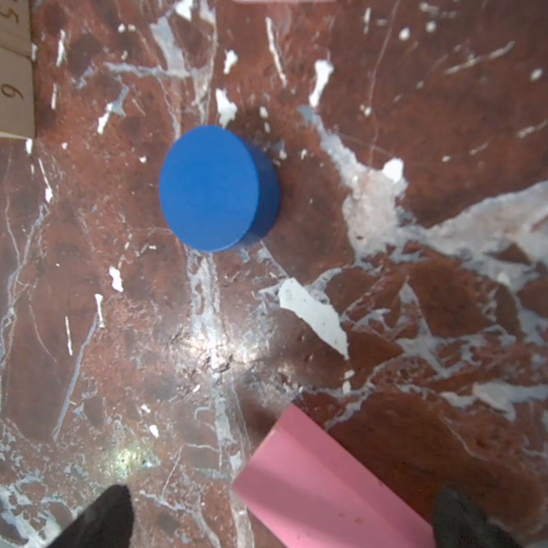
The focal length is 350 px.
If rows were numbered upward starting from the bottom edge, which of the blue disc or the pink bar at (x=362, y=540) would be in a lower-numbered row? the pink bar
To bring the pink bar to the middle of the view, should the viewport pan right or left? right
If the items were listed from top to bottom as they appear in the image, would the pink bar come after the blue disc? yes
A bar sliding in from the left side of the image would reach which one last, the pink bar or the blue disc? the pink bar
